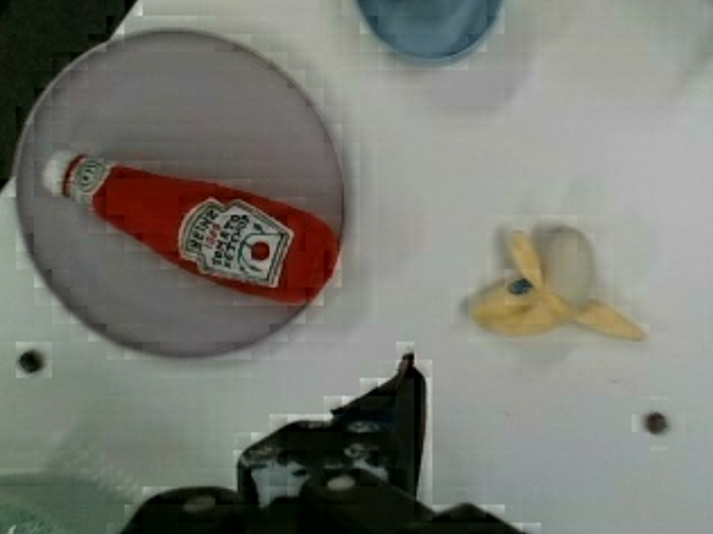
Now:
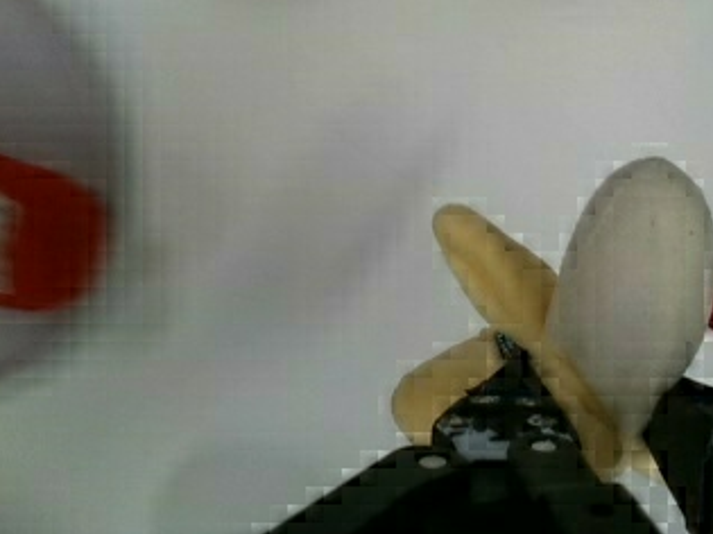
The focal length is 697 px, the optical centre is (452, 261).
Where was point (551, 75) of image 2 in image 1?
[419, 106]
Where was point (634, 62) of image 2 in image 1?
[474, 102]
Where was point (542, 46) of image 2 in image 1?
[414, 86]
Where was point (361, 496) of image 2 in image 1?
on the gripper
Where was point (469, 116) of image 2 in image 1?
[363, 130]
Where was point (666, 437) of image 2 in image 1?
on the gripper
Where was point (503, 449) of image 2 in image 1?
on the gripper
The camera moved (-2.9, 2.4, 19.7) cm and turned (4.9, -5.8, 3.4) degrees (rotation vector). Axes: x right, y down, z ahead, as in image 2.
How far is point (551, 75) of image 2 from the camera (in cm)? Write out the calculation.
Same point in image 1: (419, 106)
Lens distortion: small
Corrected for the turn = (419, 106) rotated by (-4.9, 5.8, -3.4) degrees = (482, 168)
Parallax in y = 168 - 75 = 93 px
Pixels from centre = 168 - 261 = -93 px
Depth = (focal length * move down - pixels from centre * move ahead) / parallax = (697 * 2.4 - (-93) * 19.7) / 93 = (1672.8 - (-1832.1)) / 93 = 3504.9 / 93 = 37.7 cm
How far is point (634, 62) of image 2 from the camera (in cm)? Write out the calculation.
Same point in image 1: (474, 102)
Lens distortion: small
Corrected for the turn = (474, 102) rotated by (-4.9, 5.8, -3.4) degrees = (537, 160)
Parallax in y = 160 - 62 = 98 px
Pixels from centre = 160 - 261 = -101 px
Depth = (focal length * move down - pixels from centre * move ahead) / parallax = (697 * 2.4 - (-101) * 19.7) / 98 = (1672.8 - (-1989.7)) / 98 = 3662.5 / 98 = 37.4 cm
